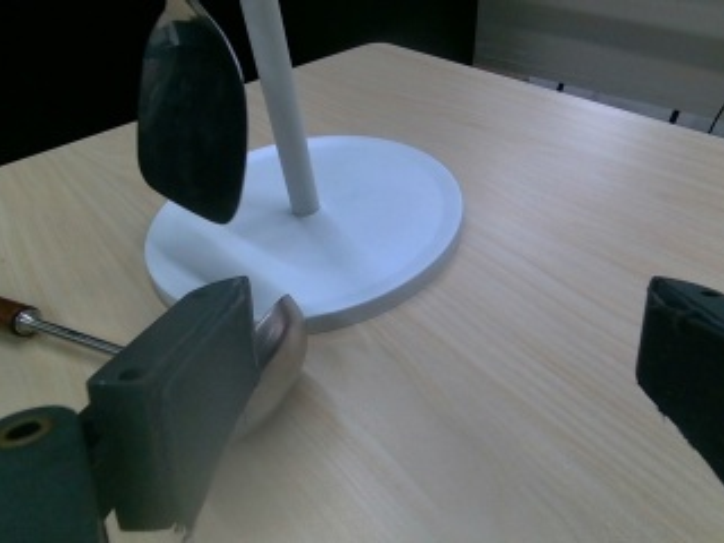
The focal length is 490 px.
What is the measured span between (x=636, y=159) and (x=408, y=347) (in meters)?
0.245

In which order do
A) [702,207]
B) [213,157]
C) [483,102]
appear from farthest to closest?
1. [483,102]
2. [702,207]
3. [213,157]

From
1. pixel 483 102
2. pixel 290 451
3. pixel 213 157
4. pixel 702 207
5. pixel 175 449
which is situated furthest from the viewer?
pixel 483 102

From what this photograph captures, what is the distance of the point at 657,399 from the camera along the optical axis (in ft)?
0.285

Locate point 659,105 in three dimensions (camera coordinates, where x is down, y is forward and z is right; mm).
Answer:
(-445, 1242, 795)

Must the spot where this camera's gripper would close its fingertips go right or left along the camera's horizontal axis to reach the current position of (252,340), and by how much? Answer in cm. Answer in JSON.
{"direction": "left", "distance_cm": 3.9}

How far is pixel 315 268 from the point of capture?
0.940 ft

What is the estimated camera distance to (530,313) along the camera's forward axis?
253mm

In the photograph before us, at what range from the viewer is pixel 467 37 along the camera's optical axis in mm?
1239

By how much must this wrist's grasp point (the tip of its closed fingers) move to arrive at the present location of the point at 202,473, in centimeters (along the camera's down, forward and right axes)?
(2.5, -3.4, -4.3)

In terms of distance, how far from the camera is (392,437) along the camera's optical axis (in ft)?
0.688

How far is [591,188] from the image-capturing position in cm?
33.2

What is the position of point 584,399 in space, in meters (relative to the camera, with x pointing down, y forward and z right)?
(0.057, 0.210, 0.099)

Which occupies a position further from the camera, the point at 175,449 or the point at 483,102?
the point at 483,102

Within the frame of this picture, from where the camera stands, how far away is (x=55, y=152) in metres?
0.476

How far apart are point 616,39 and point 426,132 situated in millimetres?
1136

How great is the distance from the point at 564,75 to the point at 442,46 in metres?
0.450

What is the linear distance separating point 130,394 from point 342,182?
30.0 centimetres

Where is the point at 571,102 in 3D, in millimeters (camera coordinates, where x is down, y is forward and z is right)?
(-156, 437, 193)

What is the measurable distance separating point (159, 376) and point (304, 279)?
0.699 ft

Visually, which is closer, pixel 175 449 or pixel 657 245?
pixel 175 449

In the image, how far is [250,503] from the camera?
0.197 meters

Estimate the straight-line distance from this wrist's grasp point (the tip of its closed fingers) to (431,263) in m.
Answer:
0.167

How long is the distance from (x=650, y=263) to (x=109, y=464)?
286 mm

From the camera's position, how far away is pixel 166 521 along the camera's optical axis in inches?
2.75

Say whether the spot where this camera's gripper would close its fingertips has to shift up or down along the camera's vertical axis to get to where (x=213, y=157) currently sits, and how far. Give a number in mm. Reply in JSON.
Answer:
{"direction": "up", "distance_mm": 59}

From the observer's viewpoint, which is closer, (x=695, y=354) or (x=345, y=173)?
(x=695, y=354)
